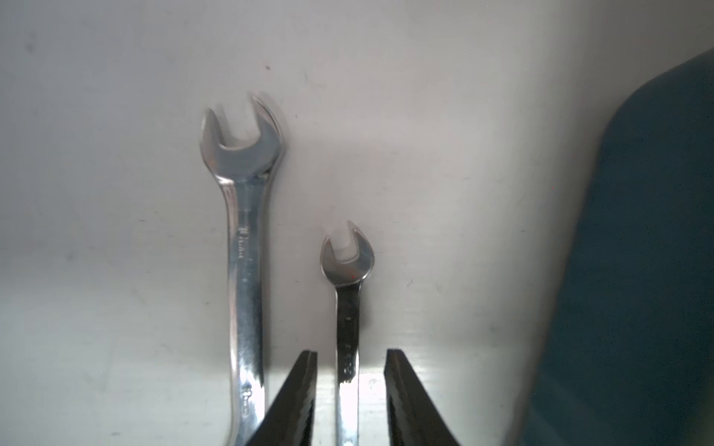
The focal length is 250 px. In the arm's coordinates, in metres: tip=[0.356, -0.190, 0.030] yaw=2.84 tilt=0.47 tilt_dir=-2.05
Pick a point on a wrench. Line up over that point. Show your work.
Wrench: pixel (241, 168)
Going straight down, the gripper lands at: (350, 339)
Error right in the image ≈ -0.045 m
Error up in the image ≈ 0.072 m
Image right, in the arm's axes = (cos(yaw), sin(yaw)) = (cos(2.84), sin(2.84)) = (-0.955, 0.297)
Image up, in the arm's axes = (-sin(yaw), cos(yaw)) = (-0.297, -0.955)
Move = error right × image right + error up × image up = -0.045 × (-0.955, 0.297) + 0.072 × (-0.297, -0.955) = (0.022, -0.082) m
Goal = tip + move = (0.356, -0.190) + (0.022, -0.082) = (0.378, -0.272) m
Distance to move = √(0.022² + (-0.082)²) = 0.085 m
Already lined up (within 0.02 m)? 0.085 ≥ 0.02, so no
